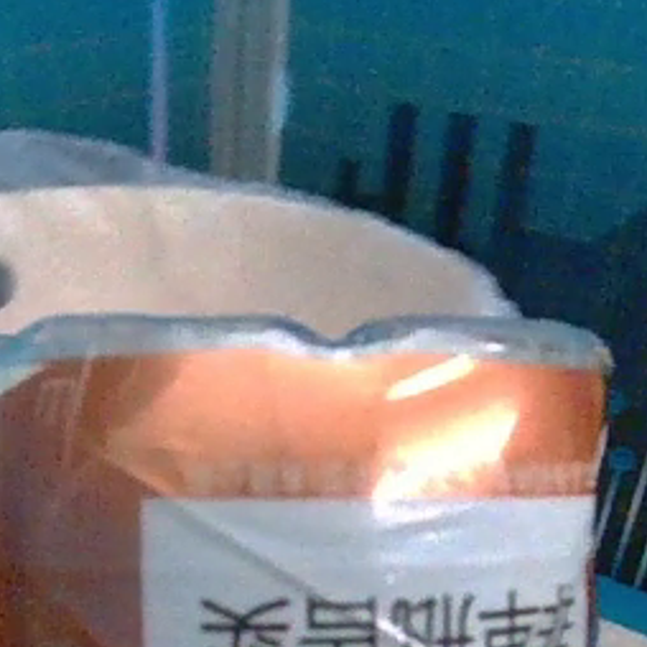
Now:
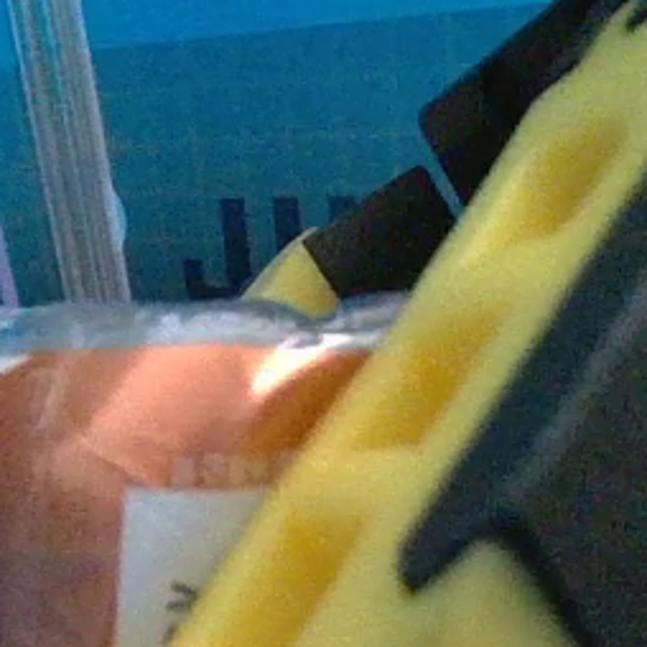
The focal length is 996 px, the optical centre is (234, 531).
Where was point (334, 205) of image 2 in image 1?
[515, 130]
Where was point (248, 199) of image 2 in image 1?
[423, 109]
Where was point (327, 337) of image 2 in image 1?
moved
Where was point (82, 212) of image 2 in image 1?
[246, 89]
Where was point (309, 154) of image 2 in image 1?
[500, 73]
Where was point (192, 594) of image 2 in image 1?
moved
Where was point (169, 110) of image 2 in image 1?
out of view
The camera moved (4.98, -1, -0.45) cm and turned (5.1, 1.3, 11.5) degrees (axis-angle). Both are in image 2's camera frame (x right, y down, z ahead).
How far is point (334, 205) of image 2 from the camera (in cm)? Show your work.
Same point in image 1: (515, 130)
Lens distortion: small
With the camera's turn undone = (515, 130) rotated by (-5.1, -1.3, -11.5) degrees = (409, 188)
Parallax in x = 409 - 334 = 75 px
Pixels from centre = 409 - 234 = 175 px
Depth = (focal length * move right - pixels from centre * move ahead) / parallax = (996 * 4.98 - 175 * (-0.45)) / 75 = (4960.08 - (-78.75)) / 75 = 5038.83 / 75 = 67.2 cm
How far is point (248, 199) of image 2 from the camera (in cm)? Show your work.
Same point in image 1: (423, 109)
Lens distortion: small
With the camera's turn undone = (423, 109) rotated by (-5.1, -1.3, -11.5) degrees = (318, 185)
Parallax in x = 318 - 248 = 70 px
Pixels from centre = 318 - 234 = 84 px
Depth = (focal length * move right - pixels from centre * move ahead) / parallax = (996 * 4.98 - 84 * (-0.45)) / 70 = (4960.08 - (-37.8)) / 70 = 4997.88 / 70 = 71.4 cm
